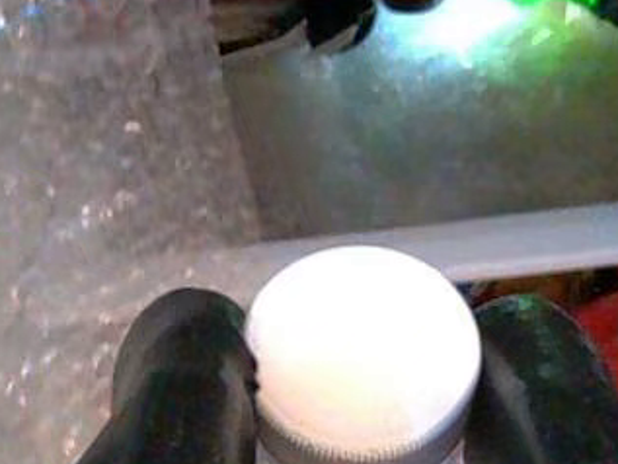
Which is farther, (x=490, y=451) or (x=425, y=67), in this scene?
(x=425, y=67)

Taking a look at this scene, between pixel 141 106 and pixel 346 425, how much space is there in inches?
6.62

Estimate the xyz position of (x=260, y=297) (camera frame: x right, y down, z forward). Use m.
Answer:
(-0.006, 0.008, 0.094)

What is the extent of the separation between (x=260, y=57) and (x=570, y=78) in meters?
0.192

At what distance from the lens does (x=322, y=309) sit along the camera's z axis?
0.302 ft

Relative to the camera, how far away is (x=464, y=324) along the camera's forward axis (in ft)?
0.294

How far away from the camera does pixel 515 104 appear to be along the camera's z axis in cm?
46.1

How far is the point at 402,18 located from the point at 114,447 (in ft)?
1.733

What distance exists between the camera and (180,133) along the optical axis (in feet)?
0.795

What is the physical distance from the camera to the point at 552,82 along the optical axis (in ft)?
1.564

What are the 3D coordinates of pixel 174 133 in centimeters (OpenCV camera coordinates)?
(-4.1, -3.0, 24.1)

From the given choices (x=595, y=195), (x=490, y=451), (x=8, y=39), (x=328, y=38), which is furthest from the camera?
(x=328, y=38)

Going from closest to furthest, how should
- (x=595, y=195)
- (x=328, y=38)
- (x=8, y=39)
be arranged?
(x=8, y=39), (x=595, y=195), (x=328, y=38)

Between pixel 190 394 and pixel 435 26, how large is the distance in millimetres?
510

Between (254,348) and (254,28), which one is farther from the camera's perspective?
(254,28)

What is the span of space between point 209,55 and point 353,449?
176 mm

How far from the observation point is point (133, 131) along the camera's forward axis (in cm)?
23.3

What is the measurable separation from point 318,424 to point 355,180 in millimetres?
336

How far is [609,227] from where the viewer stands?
36.6 cm

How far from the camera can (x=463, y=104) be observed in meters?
0.466

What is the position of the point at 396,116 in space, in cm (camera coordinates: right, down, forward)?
(5.0, -6.7, 46.3)

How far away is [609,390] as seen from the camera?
7.8cm

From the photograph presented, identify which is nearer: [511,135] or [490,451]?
[490,451]
